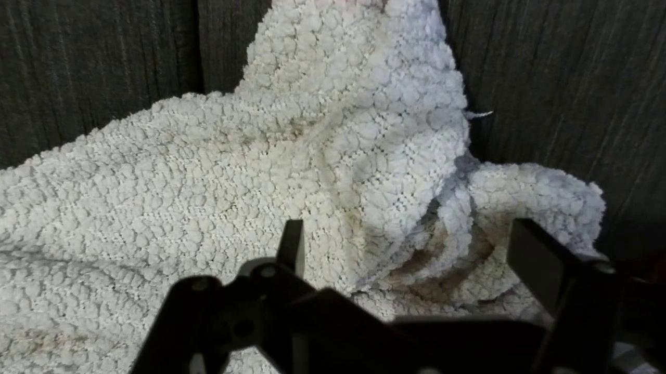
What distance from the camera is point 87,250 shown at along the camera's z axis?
11.84 inches

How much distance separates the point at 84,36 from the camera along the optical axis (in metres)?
0.288

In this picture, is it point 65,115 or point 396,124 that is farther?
point 65,115

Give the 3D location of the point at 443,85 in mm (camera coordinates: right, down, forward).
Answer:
(64, -61, 226)

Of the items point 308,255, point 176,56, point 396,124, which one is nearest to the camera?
point 396,124

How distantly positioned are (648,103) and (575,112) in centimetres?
6.3

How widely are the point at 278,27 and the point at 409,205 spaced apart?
153 mm

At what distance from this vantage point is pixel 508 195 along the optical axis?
0.263 m

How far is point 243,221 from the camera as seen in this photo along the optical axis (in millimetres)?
295

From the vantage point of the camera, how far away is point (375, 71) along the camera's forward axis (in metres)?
0.208

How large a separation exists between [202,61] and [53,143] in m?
0.139

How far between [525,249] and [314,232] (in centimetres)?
14.9

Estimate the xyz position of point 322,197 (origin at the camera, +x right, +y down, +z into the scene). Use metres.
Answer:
(-0.008, 0.006, 0.256)

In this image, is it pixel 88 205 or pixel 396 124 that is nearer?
pixel 396 124

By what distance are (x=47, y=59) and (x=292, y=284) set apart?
30.3cm

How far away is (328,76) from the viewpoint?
0.238 metres

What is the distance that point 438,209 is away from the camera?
241 mm

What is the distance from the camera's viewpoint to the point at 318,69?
24.7 cm

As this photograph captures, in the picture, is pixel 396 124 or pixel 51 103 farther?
pixel 51 103

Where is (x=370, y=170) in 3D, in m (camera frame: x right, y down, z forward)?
(0.020, -0.010, 0.215)

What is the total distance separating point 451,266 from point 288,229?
15.3cm

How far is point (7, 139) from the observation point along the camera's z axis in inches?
12.23

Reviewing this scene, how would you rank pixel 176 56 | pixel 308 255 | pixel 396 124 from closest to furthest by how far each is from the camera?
pixel 396 124 < pixel 308 255 < pixel 176 56
